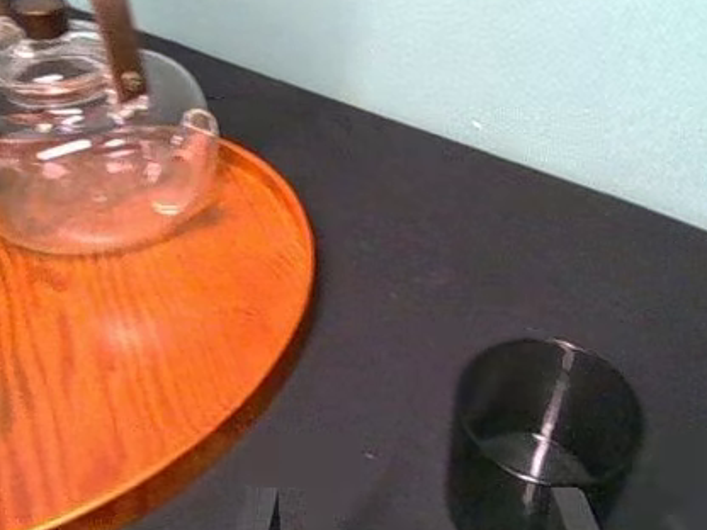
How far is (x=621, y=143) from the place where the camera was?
420mm

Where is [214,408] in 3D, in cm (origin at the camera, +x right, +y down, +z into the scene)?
(-6.2, 6.5, 30.2)

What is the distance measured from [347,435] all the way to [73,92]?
21.9 centimetres

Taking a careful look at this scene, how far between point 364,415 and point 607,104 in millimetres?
252

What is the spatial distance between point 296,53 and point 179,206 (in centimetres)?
24.1

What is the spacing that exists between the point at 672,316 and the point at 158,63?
0.324 m

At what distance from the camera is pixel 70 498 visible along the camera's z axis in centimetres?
26.8

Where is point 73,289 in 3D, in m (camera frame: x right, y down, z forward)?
(-0.151, 0.014, 0.370)

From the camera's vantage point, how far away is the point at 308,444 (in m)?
0.291

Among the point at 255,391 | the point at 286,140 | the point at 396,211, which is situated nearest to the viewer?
the point at 255,391

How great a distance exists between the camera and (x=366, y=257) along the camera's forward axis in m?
0.391

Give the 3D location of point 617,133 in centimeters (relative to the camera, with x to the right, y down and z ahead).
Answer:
(16.7, -8.3, 41.8)

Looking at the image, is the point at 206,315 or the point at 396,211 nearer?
the point at 206,315

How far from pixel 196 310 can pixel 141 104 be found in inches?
4.26

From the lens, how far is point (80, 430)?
0.295 metres

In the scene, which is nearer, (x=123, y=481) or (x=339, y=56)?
(x=123, y=481)

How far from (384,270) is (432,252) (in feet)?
0.106

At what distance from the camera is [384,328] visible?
0.345 m

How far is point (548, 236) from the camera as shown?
401 mm

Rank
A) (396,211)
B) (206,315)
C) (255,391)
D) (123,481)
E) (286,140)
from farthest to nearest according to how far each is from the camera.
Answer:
(286,140) → (396,211) → (206,315) → (255,391) → (123,481)

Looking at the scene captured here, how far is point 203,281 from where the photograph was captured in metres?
0.372

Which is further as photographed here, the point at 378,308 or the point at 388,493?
the point at 378,308

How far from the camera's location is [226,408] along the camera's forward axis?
0.292 meters
